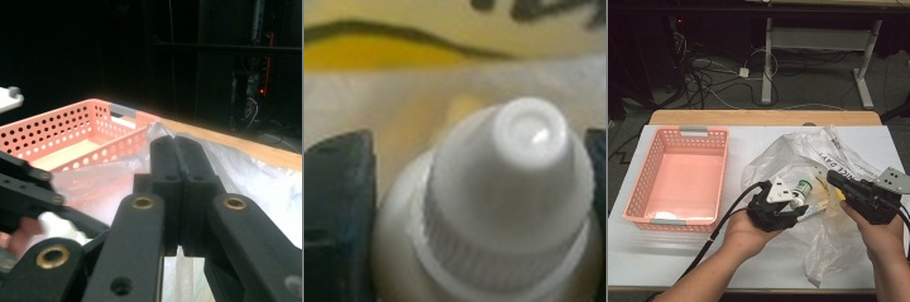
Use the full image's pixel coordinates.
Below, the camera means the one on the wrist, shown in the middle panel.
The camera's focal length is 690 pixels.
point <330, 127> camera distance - 25.7 centimetres
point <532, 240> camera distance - 8.4 centimetres
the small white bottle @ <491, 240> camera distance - 8.4 centimetres
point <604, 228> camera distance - 10.0 centimetres
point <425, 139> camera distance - 25.4 centimetres
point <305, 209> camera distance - 8.9 centimetres
